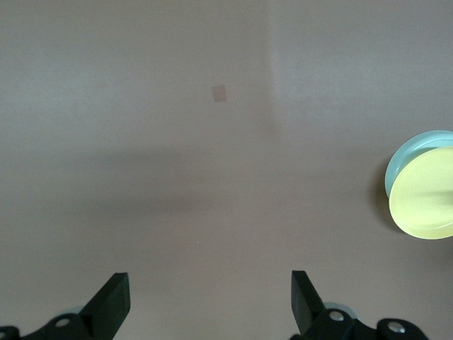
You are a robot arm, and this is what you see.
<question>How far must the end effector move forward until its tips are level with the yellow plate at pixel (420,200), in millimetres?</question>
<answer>277 millimetres.</answer>
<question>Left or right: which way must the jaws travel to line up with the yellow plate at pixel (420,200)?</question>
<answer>Right.</answer>
